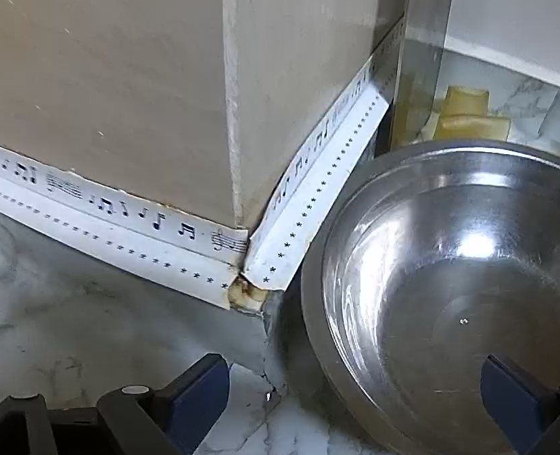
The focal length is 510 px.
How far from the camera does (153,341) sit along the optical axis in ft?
0.77

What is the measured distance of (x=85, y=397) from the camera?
0.708 ft

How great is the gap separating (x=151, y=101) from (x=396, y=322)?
0.502 feet

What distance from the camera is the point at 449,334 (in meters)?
0.24

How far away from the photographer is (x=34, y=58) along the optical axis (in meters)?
0.17

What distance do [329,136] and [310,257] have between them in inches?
2.76

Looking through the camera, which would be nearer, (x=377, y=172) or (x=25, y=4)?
(x=25, y=4)

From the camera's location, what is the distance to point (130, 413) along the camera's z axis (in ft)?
0.29

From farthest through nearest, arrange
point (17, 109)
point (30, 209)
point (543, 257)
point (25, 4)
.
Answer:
1. point (543, 257)
2. point (30, 209)
3. point (17, 109)
4. point (25, 4)

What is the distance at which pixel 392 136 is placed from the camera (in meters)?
0.29

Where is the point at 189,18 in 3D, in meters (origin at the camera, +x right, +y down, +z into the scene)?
(-0.026, -0.056, 0.128)

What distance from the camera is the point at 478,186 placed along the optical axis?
9.80 inches

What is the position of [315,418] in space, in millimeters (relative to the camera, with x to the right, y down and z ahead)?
(14, 83, 211)

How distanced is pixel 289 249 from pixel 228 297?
0.03m

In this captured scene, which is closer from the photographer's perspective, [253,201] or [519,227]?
[253,201]

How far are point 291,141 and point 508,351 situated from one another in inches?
5.79

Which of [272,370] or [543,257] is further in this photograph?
[543,257]

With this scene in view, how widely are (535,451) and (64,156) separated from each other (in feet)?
0.65

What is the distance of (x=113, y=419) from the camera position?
0.287 ft

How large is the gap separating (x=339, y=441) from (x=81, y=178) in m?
0.16

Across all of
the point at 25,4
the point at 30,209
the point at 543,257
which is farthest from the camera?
the point at 543,257

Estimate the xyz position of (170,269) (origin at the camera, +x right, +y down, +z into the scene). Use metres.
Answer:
(-0.043, 0.016, 0.196)

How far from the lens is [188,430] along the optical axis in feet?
0.37
